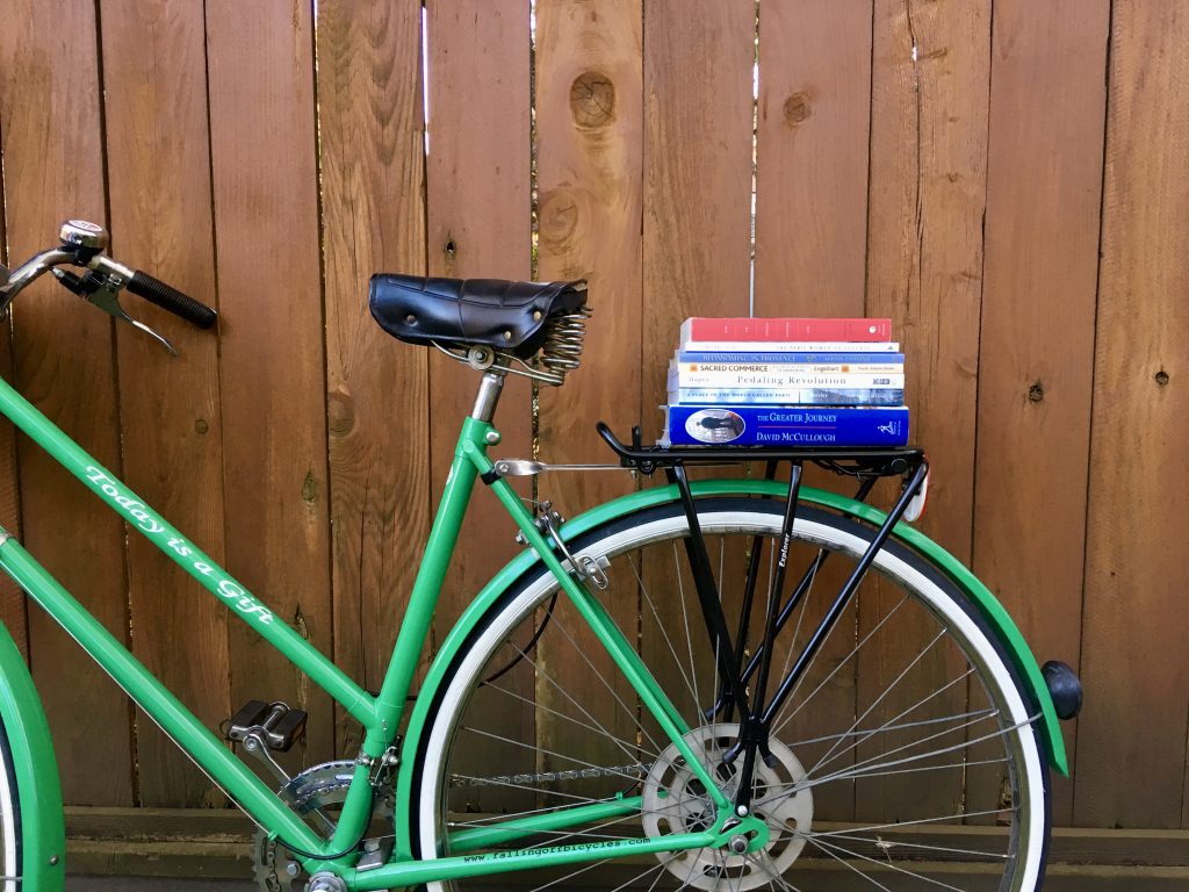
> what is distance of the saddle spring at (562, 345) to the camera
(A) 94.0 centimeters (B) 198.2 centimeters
A
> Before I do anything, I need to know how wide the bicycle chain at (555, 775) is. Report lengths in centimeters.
0.8 centimeters
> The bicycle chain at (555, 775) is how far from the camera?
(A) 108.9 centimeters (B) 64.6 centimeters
A
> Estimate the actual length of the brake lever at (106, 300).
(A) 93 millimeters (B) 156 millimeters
B
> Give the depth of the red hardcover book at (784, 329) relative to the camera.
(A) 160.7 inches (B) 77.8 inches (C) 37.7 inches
C
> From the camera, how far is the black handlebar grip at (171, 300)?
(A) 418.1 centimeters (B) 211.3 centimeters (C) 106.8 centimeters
C
